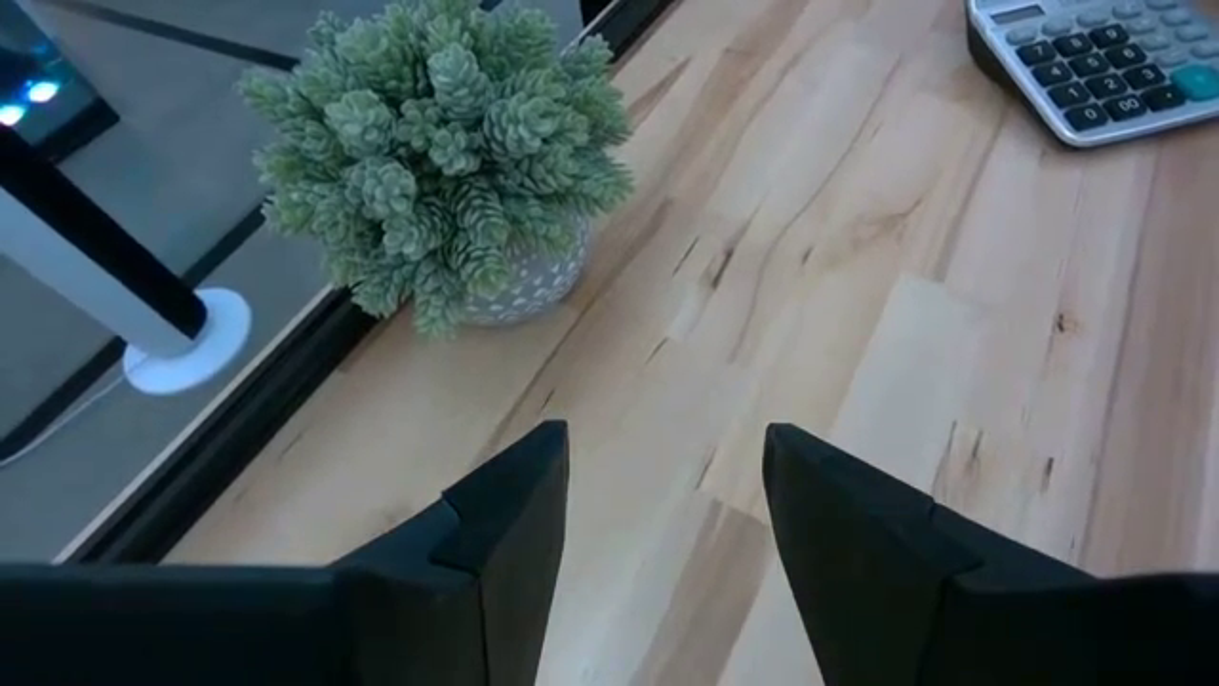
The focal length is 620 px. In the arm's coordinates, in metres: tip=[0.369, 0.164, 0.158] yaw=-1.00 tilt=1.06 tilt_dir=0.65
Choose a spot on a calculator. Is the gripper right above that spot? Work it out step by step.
Calculator: pixel (1107, 63)
Spot straight below the gripper: (705, 666)
Error right in the image ~ 0.260 m
Error up in the image ~ 0.294 m
Image right, in the arm's axes = (cos(yaw), sin(yaw)) = (cos(-1.00), sin(-1.00)) = (0.540, -0.841)
Image up, in the arm's axes = (-sin(yaw), cos(yaw)) = (0.841, 0.540)
Move = error right * image right + error up * image up = 0.260 * (0.540, -0.841) + 0.294 * (0.841, 0.540) = (0.388, -0.060) m
Target = tip + move = (0.369, 0.164) + (0.388, -0.060) = (0.757, 0.104) m
Distance to move = sqrt(0.388**2 + (-0.060)**2) = 0.393 m
Lined up (within 0.02 m)? 0.393 >= 0.02, so no
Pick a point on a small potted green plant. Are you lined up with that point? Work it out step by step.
Small potted green plant: pixel (439, 164)
Spot straight below the gripper: (705, 666)
Error right in the image ~ -0.076 m
Error up in the image ~ 0.137 m
Image right, in the arm's axes = (cos(yaw), sin(yaw)) = (cos(-1.00), sin(-1.00)) = (0.540, -0.841)
Image up, in the arm's axes = (-sin(yaw), cos(yaw)) = (0.841, 0.540)
Move = error right * image right + error up * image up = -0.076 * (0.540, -0.841) + 0.137 * (0.841, 0.540) = (0.074, 0.138) m
Target = tip + move = (0.369, 0.164) + (0.074, 0.138) = (0.443, 0.302) m
Distance to move = sqrt(0.074**2 + 0.138**2) = 0.157 m
Lined up (within 0.02 m)? 0.157 >= 0.02, so no
